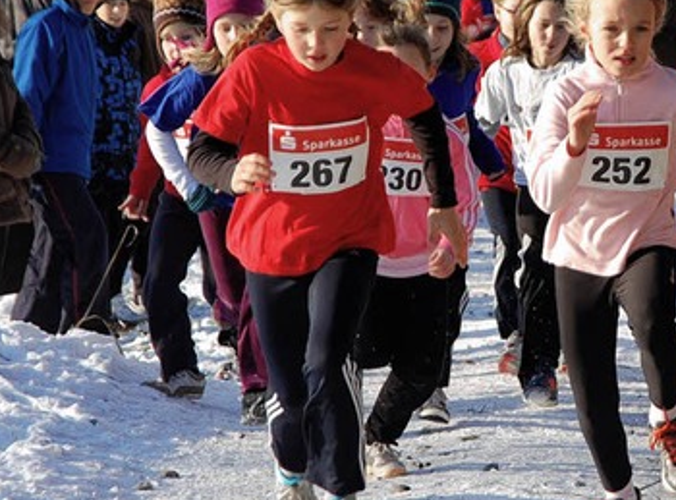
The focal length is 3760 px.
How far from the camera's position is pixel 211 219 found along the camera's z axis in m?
16.2

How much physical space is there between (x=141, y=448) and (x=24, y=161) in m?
2.92

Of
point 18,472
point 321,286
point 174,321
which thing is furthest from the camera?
point 174,321

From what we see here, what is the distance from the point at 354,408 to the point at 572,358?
73 cm

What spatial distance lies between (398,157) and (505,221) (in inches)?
144

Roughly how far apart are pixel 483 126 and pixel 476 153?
5.84 ft

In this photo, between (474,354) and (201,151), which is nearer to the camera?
(201,151)

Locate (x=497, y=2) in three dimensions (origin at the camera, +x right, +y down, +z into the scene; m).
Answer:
(0.79, -1.23, 18.73)

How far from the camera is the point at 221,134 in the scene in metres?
11.4

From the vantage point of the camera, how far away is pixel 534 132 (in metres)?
11.8

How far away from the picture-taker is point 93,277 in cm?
1855

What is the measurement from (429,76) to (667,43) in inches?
549

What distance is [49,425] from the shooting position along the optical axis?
14.8m

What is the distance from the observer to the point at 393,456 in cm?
1396

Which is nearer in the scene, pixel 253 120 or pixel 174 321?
pixel 253 120

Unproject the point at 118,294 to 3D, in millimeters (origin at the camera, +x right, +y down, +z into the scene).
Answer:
(-1274, 258, 21916)

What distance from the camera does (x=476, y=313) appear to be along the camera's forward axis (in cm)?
2153

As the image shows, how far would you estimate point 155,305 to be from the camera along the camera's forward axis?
16.5m

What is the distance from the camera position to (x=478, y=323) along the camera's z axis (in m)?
20.9

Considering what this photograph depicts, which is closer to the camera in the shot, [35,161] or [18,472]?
[18,472]

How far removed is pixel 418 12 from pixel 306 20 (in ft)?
15.0

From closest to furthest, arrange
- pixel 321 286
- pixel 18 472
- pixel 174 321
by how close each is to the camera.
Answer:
pixel 321 286, pixel 18 472, pixel 174 321

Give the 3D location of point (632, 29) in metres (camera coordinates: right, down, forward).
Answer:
(0.91, -0.68, 11.55)
